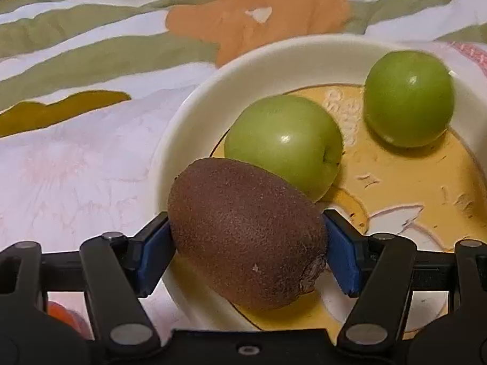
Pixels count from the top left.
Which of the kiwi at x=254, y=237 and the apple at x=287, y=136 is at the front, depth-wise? kiwi
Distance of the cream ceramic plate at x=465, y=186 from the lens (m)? 0.197
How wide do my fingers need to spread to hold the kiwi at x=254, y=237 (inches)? 2.4
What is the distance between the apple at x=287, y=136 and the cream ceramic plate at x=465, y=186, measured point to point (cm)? 11.0
